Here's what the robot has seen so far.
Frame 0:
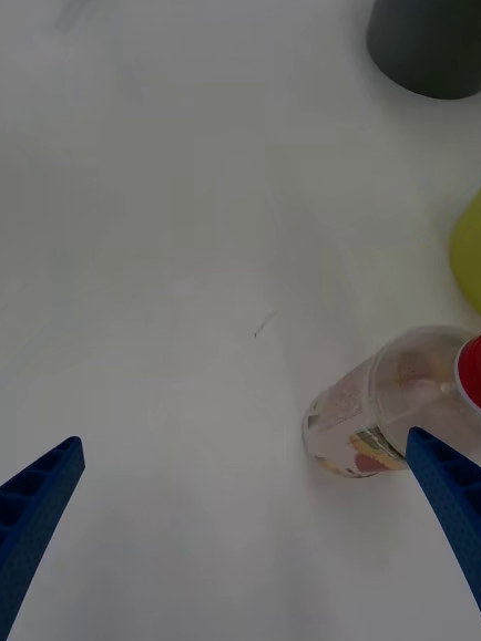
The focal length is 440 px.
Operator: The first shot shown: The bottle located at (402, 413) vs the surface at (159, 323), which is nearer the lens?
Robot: bottle located at (402, 413)
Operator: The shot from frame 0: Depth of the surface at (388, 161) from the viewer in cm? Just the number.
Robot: 43.0
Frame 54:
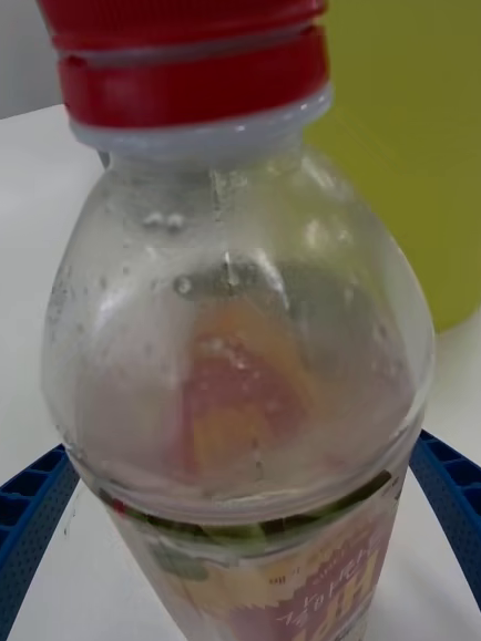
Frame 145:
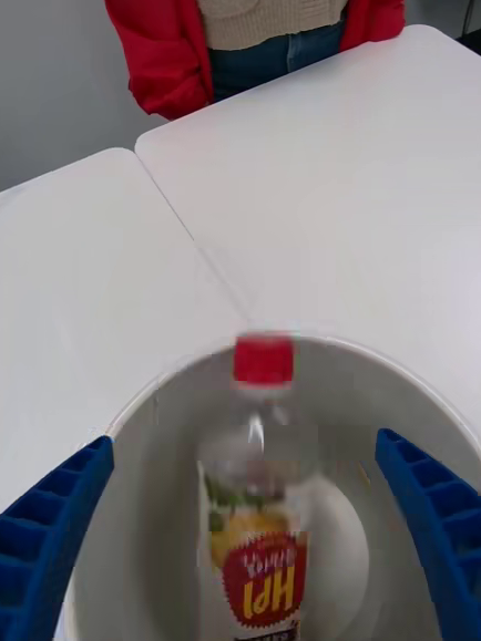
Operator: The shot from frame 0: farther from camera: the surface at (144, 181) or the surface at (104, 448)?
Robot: surface at (144, 181)
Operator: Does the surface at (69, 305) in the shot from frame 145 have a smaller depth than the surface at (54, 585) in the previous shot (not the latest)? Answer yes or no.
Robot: no
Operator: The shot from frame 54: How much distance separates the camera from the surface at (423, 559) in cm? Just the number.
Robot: 17.3
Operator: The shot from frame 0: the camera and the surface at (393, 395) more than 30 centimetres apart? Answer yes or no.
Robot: no
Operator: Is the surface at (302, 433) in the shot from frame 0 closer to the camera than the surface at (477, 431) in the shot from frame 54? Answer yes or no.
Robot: no
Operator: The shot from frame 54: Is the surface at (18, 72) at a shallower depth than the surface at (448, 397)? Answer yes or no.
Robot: no
